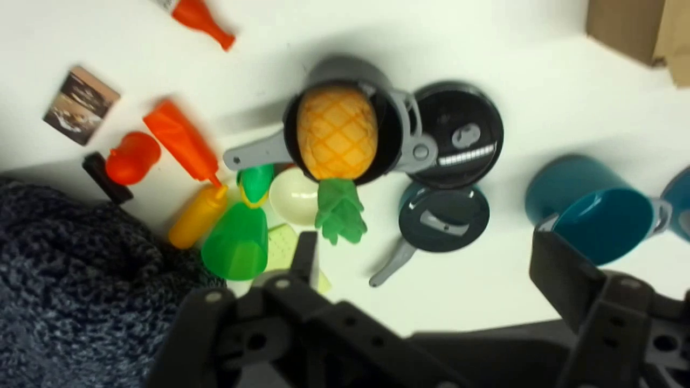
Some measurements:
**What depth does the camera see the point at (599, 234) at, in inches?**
19.6 in

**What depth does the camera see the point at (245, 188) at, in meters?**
0.470 m

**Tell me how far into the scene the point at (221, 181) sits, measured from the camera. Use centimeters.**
50.6 cm

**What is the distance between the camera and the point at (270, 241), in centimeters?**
56.1 cm

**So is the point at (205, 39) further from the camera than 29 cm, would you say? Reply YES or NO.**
YES

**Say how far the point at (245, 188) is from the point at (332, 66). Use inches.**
7.0 in

